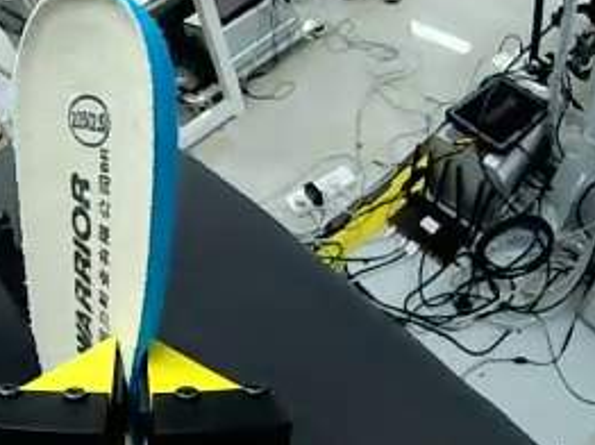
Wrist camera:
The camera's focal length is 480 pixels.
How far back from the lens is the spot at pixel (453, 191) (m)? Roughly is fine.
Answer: Its depth is about 1.22 meters.
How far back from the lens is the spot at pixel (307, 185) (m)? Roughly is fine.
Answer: Its depth is about 1.47 meters.
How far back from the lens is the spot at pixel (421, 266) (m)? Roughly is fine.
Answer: Its depth is about 1.20 meters.
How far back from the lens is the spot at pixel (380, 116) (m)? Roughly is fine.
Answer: Its depth is about 1.73 meters.
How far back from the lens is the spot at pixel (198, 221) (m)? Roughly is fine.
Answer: Its depth is about 0.51 meters.
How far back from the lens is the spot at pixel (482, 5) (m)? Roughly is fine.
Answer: Its depth is about 2.14 meters.
